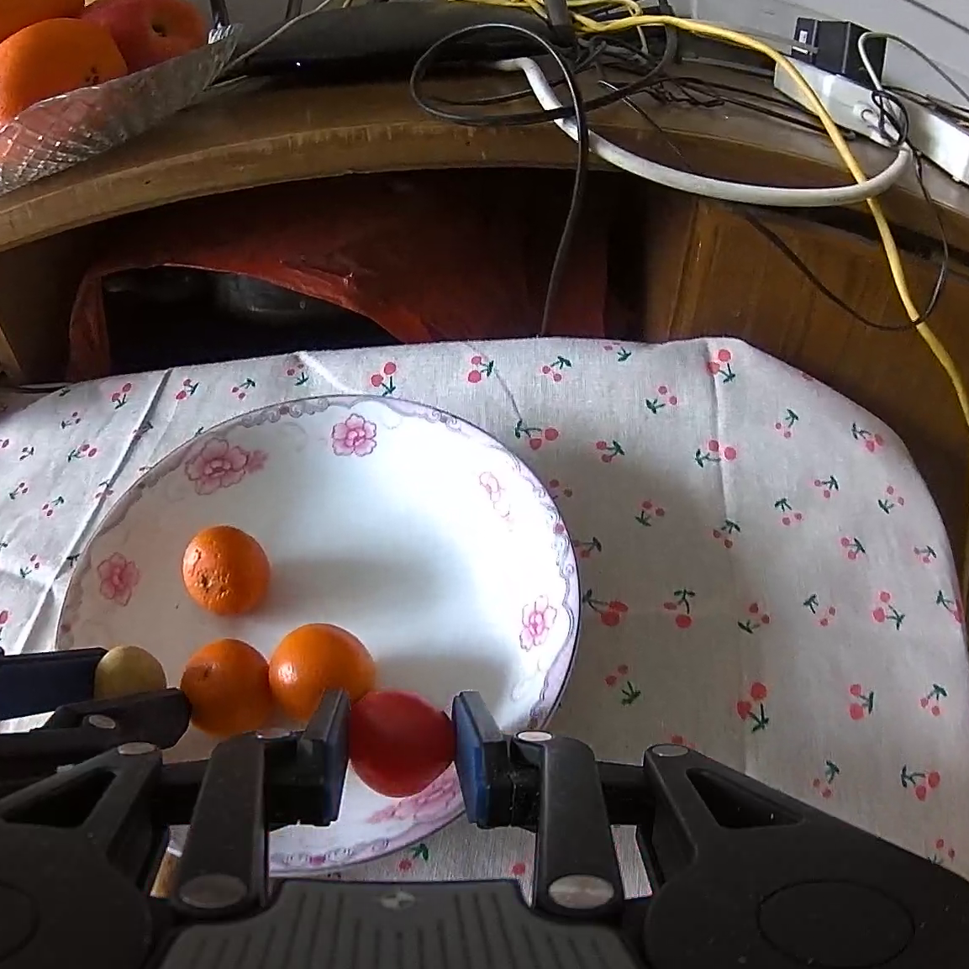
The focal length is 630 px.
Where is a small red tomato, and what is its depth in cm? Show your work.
Location: (402, 743)
Endpoints: (402, 691), (402, 797)
Apparent span = 797 − 691 = 106 px
Physical span ≈ 2.4 cm
Distance = focal length × physical span ÷ apparent span = 630 × 2.4 ÷ 106 = 14.3 cm
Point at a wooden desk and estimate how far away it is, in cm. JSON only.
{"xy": [358, 144], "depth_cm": 21.3}
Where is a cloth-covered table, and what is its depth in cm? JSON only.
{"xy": [770, 515], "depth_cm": 22.8}
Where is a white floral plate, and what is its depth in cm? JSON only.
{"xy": [443, 455], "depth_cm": 24.0}
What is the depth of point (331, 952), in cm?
4.9
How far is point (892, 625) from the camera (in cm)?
19.0
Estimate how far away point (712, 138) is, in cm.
18.7
